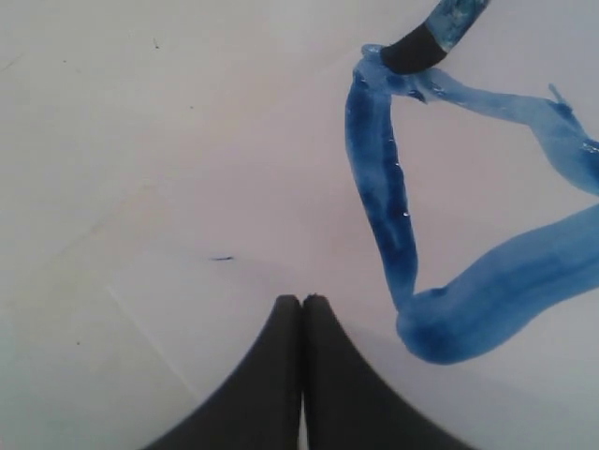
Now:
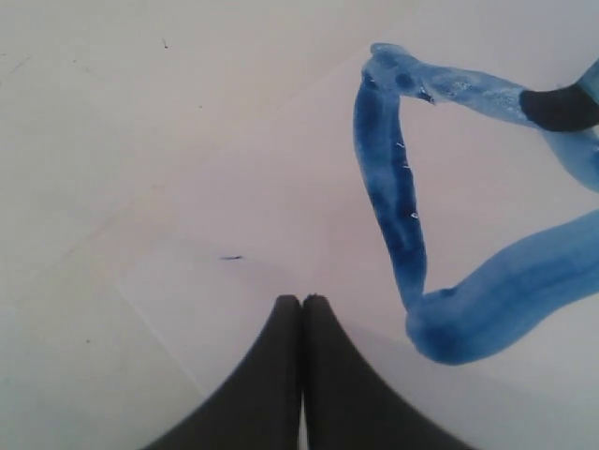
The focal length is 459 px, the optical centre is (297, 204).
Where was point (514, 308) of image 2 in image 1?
[504, 307]
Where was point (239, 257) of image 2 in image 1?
[230, 258]
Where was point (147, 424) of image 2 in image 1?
[138, 426]
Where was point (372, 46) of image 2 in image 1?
[364, 47]
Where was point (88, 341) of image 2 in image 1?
[79, 343]
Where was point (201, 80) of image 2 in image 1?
[192, 80]
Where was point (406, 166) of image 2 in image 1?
[397, 165]
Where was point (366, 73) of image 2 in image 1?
[357, 73]
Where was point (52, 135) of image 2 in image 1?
[42, 136]
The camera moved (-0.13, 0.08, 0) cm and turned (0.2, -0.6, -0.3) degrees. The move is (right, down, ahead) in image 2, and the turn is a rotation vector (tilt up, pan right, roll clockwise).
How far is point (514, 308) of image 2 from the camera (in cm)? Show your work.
Match in image 1: (504, 307)
Lens distortion: small
Without the rotation = (504, 307) rotated by (-0.2, 0.6, 0.3) degrees = (509, 310)
Shift in x = 509 - 514 = -5 px, too small to triangulate
Depth ~ 14.4 cm
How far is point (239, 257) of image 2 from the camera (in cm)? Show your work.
Match in image 1: (230, 258)
Lens distortion: small
Without the rotation = (230, 258) rotated by (-0.2, 0.6, 0.3) degrees = (235, 259)
Shift in x = 235 - 239 = -4 px, too small to triangulate
Depth ~ 15.6 cm
